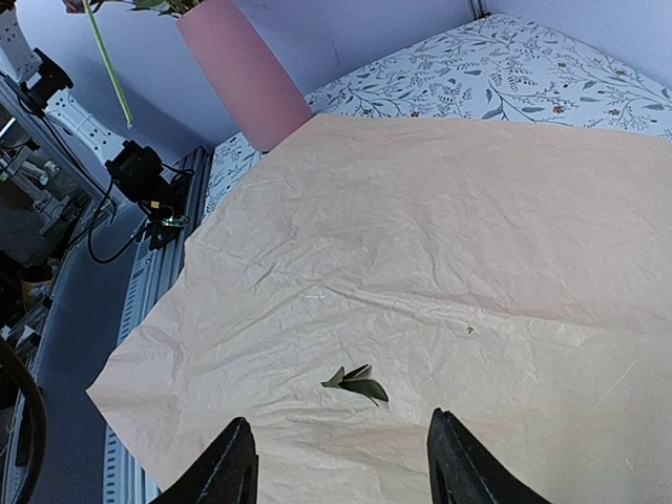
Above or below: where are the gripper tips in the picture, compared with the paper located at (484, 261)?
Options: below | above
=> below
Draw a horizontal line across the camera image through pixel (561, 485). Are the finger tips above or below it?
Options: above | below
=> above
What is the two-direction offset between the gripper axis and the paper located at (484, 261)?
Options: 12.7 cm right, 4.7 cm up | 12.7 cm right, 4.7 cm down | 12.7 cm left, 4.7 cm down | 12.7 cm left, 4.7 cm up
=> 12.7 cm right, 4.7 cm down
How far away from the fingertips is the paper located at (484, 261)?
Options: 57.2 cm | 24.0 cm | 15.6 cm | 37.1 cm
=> 24.0 cm
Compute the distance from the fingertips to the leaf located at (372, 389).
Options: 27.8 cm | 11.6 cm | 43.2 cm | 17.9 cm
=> 17.9 cm
